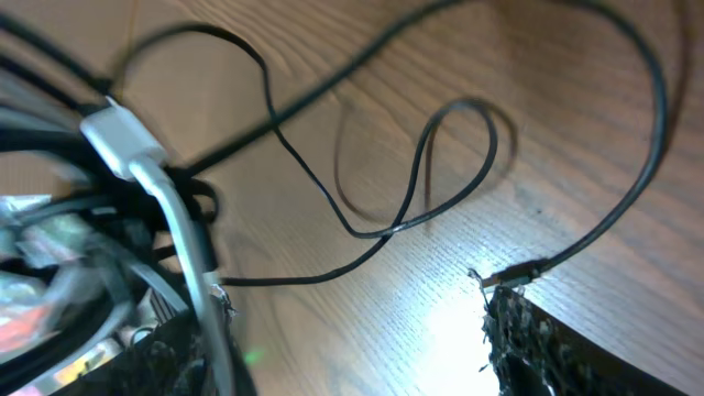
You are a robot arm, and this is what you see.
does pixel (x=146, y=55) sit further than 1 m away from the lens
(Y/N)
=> N
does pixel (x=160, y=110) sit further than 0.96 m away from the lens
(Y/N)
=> N
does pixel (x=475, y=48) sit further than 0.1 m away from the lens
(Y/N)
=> Y
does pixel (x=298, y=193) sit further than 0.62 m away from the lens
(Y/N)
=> N
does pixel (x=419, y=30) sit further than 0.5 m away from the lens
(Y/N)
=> N
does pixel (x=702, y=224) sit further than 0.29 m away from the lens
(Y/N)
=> N
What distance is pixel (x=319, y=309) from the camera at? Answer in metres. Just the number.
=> 0.339
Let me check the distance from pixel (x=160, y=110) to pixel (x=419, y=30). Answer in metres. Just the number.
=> 0.499
